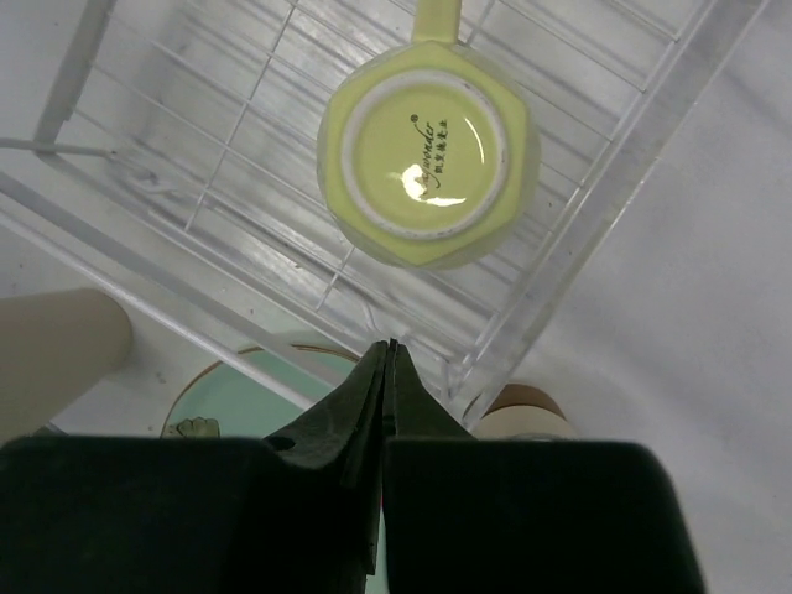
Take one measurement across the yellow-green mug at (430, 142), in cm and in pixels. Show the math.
Actual size ≈ 6.4 cm
Edge pixels: (329, 209), (516, 86)
Size in the image = √((516 - 329)² + (209 - 86)²) = 224 px
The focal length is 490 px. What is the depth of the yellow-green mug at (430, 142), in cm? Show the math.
Depth = focal length × actual size / size in the image = 490 × 6.4 / 224 = 14.0 cm
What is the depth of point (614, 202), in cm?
28.8
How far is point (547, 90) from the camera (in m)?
0.278
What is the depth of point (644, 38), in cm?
26.9
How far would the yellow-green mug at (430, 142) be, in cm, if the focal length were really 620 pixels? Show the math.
Depth = focal length × actual size / size in the image = 620 × 6.4 / 224 = 17.7 cm
